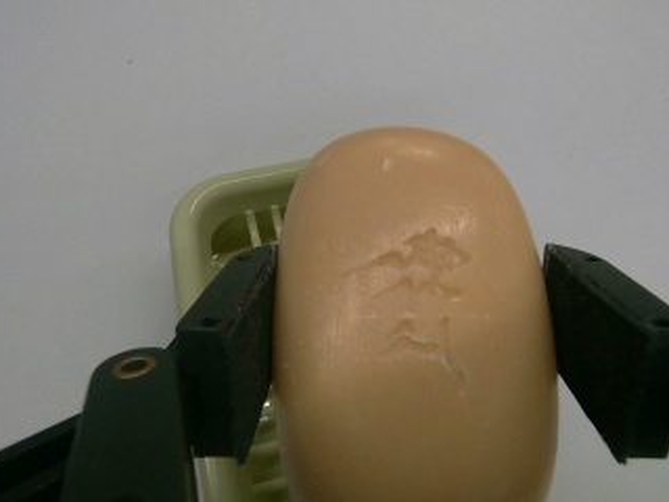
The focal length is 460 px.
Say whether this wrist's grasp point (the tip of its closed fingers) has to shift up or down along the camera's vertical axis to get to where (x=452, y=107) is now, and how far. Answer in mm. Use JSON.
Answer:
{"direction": "up", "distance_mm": 75}

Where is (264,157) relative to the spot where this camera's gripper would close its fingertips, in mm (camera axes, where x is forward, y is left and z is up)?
(82, 46, 47)

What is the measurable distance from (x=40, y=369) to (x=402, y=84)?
18.6cm

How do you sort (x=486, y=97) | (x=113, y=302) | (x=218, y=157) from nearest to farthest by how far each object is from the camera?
(x=113, y=302)
(x=218, y=157)
(x=486, y=97)

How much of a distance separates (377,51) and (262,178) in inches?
4.59

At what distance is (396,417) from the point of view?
72 mm

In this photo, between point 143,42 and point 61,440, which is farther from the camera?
point 143,42

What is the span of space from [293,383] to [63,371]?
0.112m

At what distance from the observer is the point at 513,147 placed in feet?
0.659

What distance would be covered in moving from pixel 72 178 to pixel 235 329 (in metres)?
0.153

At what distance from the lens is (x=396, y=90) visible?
215mm

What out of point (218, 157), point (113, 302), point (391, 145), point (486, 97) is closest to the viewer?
point (391, 145)

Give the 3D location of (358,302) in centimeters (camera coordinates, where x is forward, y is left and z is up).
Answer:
(7.8, -0.4, -0.9)

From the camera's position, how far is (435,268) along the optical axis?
0.079m

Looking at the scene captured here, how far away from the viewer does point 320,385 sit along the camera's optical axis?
0.247 feet

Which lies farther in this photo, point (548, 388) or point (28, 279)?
point (28, 279)

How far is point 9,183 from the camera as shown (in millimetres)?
187

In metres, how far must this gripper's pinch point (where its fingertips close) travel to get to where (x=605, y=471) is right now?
0.100

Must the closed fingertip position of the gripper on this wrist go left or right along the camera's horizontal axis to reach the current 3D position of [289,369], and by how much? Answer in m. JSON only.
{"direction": "left", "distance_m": 0.025}

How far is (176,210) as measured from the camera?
5.75 inches

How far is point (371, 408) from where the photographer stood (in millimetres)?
72

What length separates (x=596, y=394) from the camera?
75 mm

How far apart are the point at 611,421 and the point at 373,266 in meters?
0.047

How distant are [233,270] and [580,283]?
0.065m

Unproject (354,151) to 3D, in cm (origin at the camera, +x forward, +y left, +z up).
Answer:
(9.3, -0.4, 2.0)

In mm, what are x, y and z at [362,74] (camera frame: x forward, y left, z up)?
(219, -14, 86)

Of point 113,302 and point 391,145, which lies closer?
point 391,145
